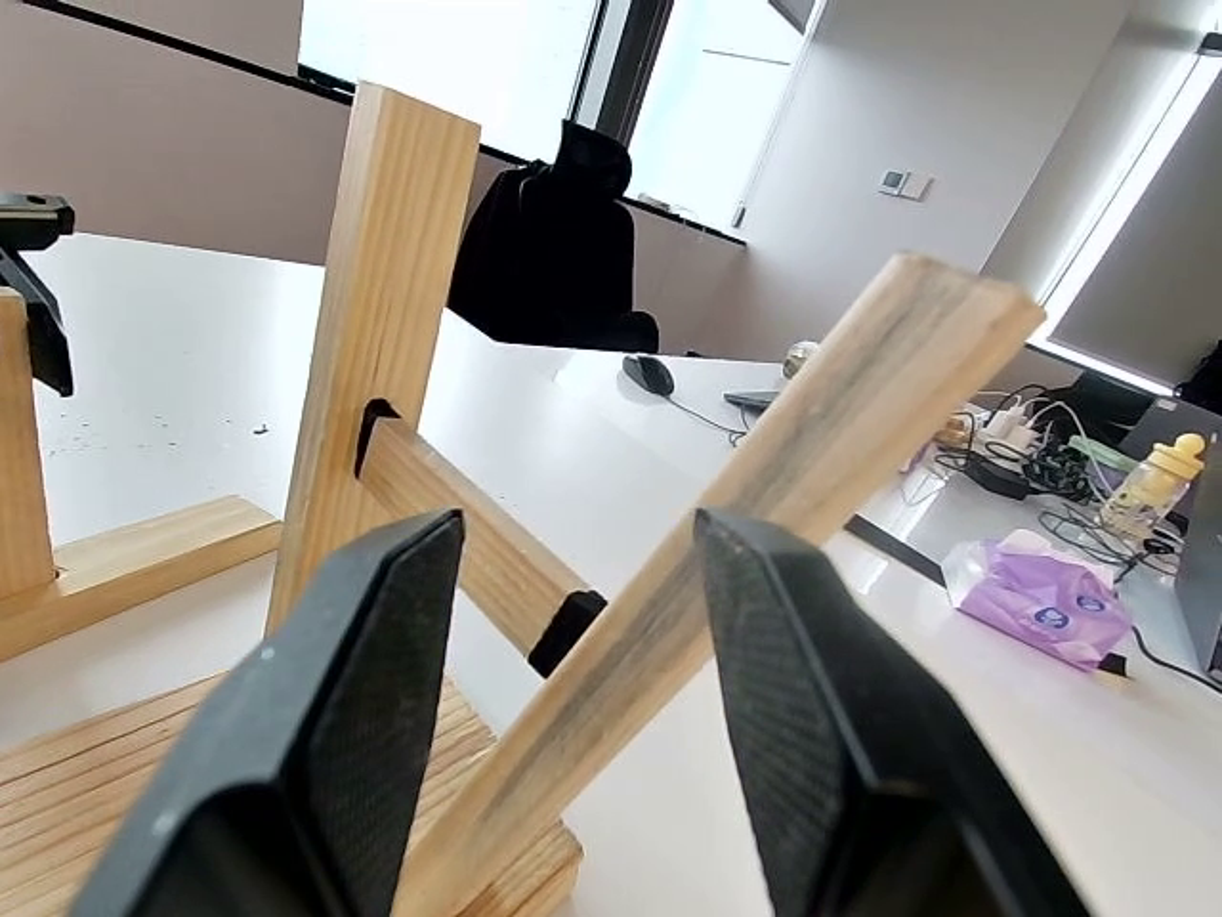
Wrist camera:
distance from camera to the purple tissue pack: 50 centimetres
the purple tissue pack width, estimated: 9 centimetres
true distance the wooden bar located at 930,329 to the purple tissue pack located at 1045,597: 55 centimetres
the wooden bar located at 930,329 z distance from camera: 9 centimetres
